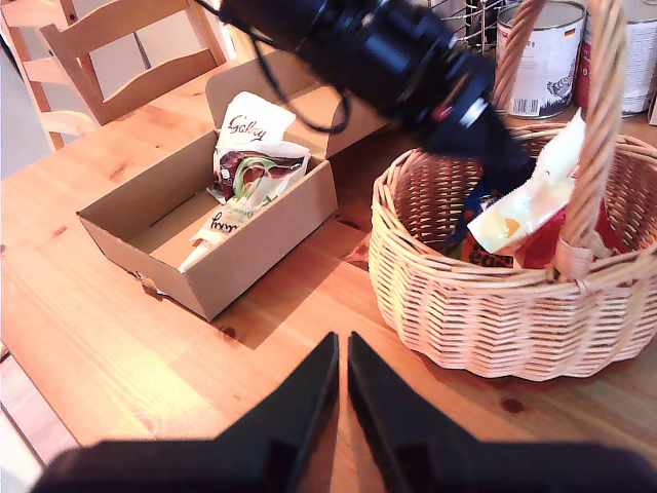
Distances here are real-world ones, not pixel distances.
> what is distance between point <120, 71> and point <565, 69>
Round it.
99 cm
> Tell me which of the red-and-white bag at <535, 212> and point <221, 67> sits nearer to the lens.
the red-and-white bag at <535, 212>
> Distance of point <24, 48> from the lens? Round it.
116 cm
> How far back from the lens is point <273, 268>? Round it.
48 cm
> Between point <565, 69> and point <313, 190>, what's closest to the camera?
point <313, 190>
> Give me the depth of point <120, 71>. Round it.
113 cm
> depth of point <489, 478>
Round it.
5 cm
